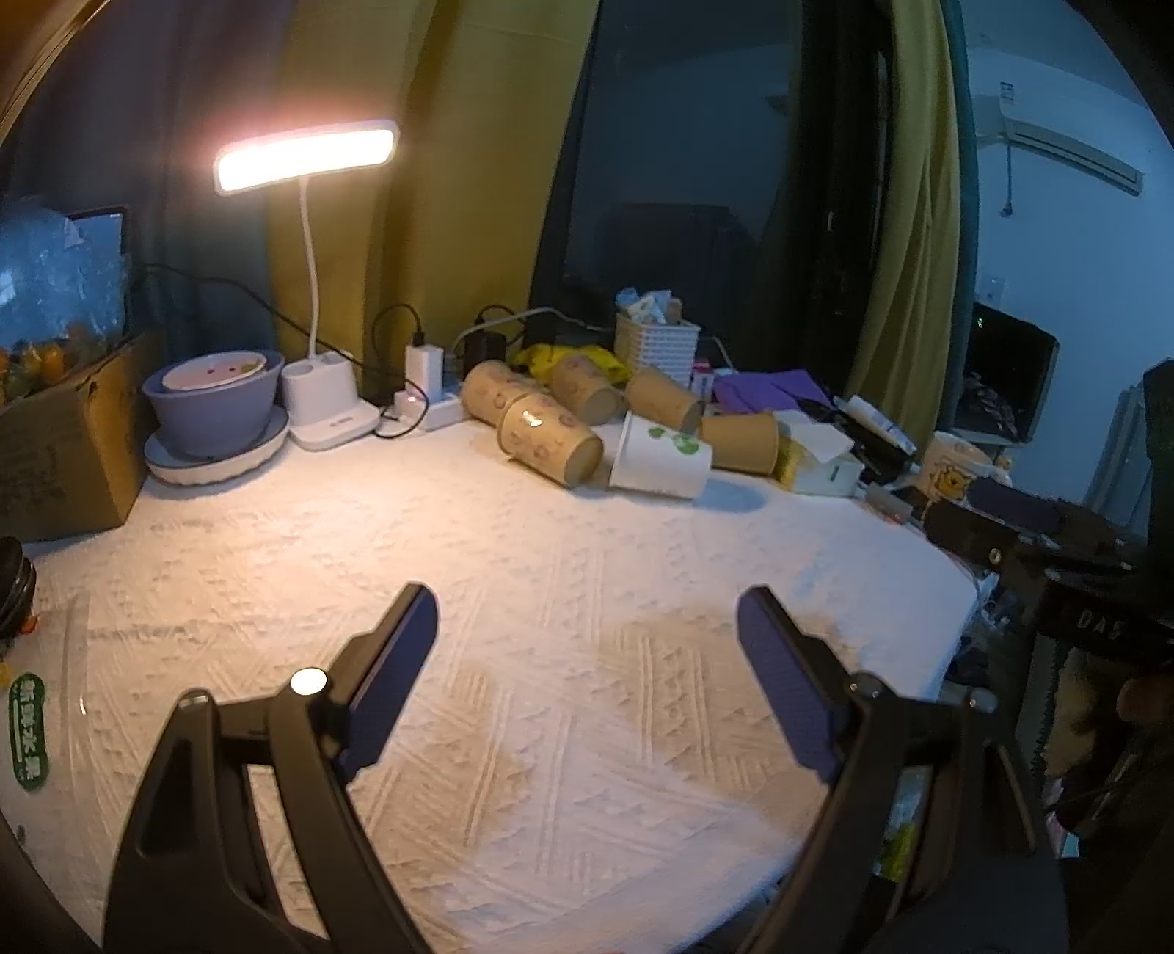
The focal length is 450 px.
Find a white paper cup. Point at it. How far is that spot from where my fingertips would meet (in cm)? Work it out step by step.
Where the fingertips would meet: pixel (582, 592), depth ~ 13.1 cm
White paper cup: pixel (658, 459), depth ~ 38.9 cm
Forward = object depth - fingertip depth = 38.9 - 13.1 = 25.8 cm
Right of the fingertips ~ 6.6 cm
Down from the fingertips ~ -4.9 cm
Total distance = sqrt(forward**2 + right**2 + down**2) = sqrt(25.8**2 + 6.6**2 + (-4.9)**2) = 27.1 cm
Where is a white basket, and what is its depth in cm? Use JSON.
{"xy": [642, 346], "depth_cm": 60.9}
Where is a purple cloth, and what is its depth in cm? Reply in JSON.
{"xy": [752, 392], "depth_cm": 65.0}
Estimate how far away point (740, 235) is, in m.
0.940
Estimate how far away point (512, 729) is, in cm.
19.8
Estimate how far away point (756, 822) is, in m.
0.156
